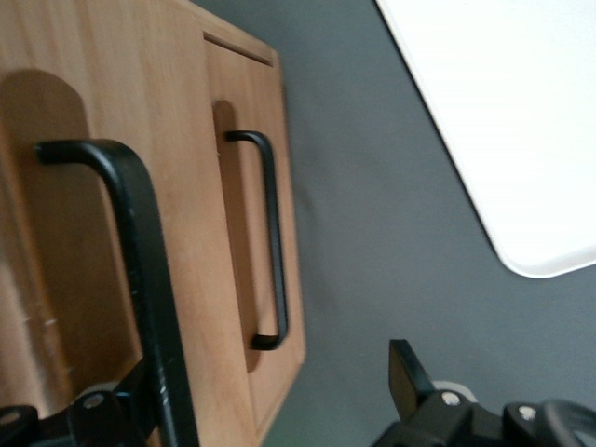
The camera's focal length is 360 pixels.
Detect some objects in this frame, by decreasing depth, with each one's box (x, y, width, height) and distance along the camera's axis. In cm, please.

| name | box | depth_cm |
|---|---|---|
| white tray | [376, 0, 220, 278] | 30.7 |
| wooden cabinet | [0, 0, 304, 447] | 17.4 |

